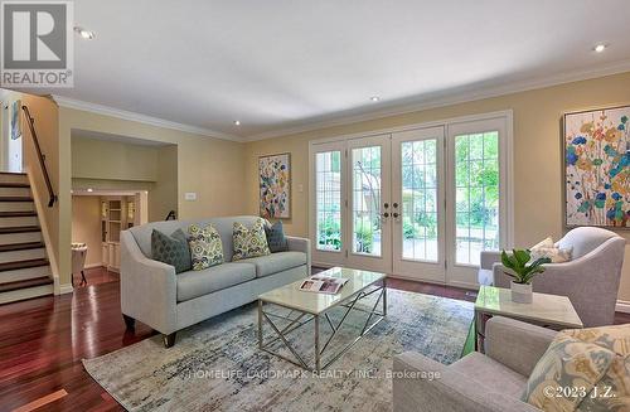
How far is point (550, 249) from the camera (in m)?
2.420
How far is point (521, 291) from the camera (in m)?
1.803
